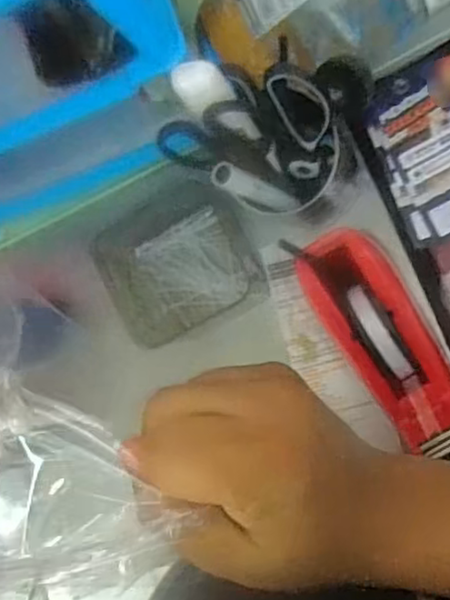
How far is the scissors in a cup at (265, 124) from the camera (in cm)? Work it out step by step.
Opposite edges: (167, 123), (362, 122)
True span ~ 14.8 cm
Span in the image = sqrt((362 - 167)**2 + (123 - 122)**2) = 195 px
Focal length ~ 650 px
Distance from the camera = focal length * true span / span in the image = 650 * 14.8 / 195 = 49.3 cm
